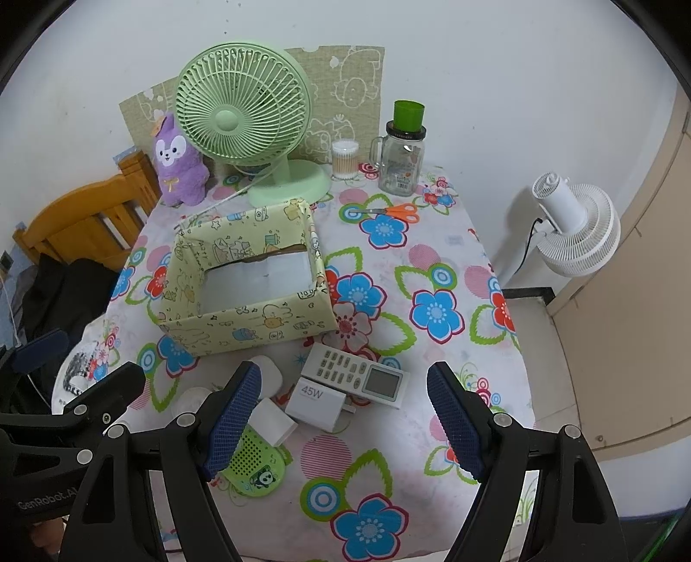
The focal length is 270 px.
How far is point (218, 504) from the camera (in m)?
0.221
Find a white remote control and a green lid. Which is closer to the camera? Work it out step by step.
White remote control: pixel (349, 373), depth ≈ 29.8 cm
Green lid: pixel (409, 112), depth ≈ 35.1 cm
Depths: 29.8 < 35.1
Closer: white remote control
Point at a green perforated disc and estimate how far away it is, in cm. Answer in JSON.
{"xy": [255, 471], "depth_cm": 24.3}
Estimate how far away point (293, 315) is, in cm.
27.7
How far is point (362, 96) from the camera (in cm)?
43.6
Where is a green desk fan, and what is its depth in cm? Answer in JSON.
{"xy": [243, 102], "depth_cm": 25.5}
